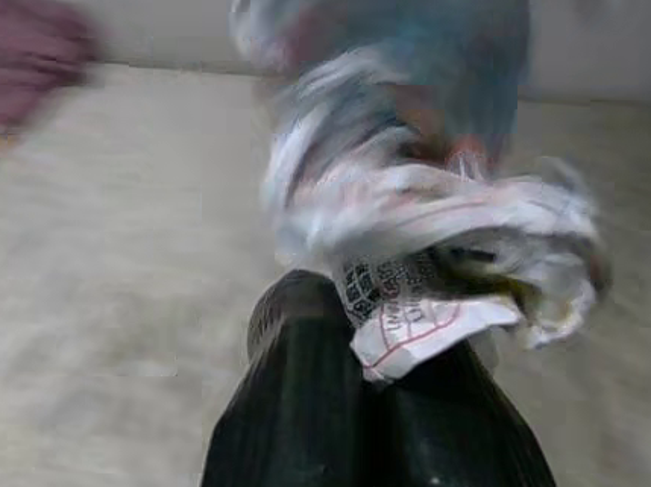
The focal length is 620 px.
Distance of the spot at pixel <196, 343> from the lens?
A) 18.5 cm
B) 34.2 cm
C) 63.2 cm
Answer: C) 63.2 cm
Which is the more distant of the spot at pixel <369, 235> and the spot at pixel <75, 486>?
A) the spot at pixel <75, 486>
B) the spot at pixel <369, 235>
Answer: A) the spot at pixel <75, 486>
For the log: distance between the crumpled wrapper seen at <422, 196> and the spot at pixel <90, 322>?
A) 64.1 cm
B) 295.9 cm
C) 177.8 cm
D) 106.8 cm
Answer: A) 64.1 cm
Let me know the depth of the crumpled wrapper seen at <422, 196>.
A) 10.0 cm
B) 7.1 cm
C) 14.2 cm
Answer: B) 7.1 cm
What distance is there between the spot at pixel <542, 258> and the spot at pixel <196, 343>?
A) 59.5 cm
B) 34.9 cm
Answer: A) 59.5 cm
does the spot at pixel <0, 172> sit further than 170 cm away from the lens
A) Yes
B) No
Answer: B) No
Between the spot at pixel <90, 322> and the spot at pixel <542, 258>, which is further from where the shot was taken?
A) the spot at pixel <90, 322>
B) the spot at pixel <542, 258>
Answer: A) the spot at pixel <90, 322>
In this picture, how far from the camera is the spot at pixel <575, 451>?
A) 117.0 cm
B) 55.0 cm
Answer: B) 55.0 cm
